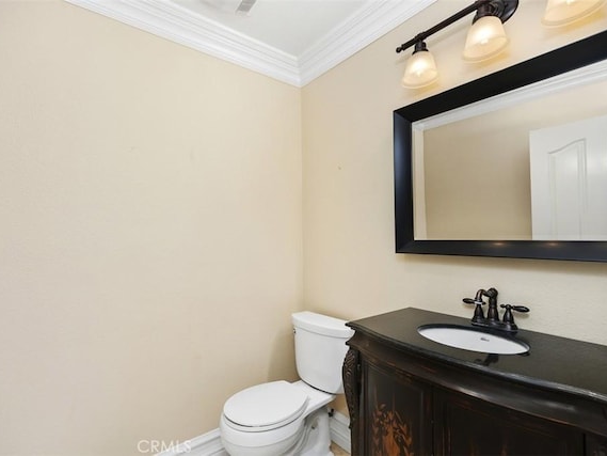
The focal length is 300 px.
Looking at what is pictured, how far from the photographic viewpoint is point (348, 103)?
1835 millimetres

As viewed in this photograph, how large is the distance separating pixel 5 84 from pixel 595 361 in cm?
231

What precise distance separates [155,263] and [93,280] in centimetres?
27

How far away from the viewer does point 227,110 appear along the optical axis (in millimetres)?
1867

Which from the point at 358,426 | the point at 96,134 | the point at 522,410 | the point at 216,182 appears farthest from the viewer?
the point at 216,182

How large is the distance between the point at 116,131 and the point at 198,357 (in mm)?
1257

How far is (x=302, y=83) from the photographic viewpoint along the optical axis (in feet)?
7.15

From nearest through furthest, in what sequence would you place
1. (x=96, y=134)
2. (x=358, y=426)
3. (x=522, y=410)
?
(x=522, y=410) < (x=358, y=426) < (x=96, y=134)

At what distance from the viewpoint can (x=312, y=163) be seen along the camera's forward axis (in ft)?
6.91

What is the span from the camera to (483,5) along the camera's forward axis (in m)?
1.13

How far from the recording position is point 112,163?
4.93 ft

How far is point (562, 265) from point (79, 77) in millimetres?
2140

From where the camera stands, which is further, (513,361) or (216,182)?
(216,182)

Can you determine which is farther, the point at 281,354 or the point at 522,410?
the point at 281,354

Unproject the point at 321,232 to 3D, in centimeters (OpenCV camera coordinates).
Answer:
(12, 3, 202)

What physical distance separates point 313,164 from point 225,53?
85 centimetres

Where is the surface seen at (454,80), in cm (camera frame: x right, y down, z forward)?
(67, -65, 132)

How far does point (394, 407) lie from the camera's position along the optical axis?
3.36 ft

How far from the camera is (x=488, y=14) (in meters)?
1.12

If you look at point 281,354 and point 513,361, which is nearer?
point 513,361

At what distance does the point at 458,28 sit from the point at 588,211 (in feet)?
2.98

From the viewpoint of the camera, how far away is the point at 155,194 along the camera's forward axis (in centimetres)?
161

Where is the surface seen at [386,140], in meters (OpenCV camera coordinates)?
(0.44, -0.46, 1.60)
